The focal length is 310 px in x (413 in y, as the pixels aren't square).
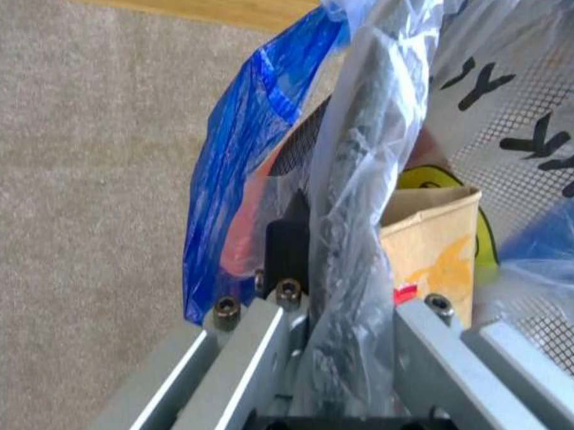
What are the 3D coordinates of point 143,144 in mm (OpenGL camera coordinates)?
(-229, 85, -487)

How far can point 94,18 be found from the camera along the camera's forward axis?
528 millimetres

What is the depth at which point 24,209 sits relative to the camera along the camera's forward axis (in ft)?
1.274

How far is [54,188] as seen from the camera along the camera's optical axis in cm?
41.2

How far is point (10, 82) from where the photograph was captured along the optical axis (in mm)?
433

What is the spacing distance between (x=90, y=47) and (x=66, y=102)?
96mm

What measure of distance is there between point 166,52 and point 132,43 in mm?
57

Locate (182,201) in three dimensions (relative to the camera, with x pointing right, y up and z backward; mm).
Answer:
(-164, 16, -481)

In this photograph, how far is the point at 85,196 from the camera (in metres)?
0.425

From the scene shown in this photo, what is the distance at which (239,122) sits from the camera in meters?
0.191

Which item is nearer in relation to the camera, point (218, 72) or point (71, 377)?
point (71, 377)

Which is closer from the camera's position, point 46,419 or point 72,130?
point 46,419

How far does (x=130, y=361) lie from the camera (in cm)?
38.0

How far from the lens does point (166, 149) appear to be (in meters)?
0.500

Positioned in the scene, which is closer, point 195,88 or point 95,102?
point 95,102

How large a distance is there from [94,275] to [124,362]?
9.5cm

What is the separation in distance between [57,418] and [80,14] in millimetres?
478
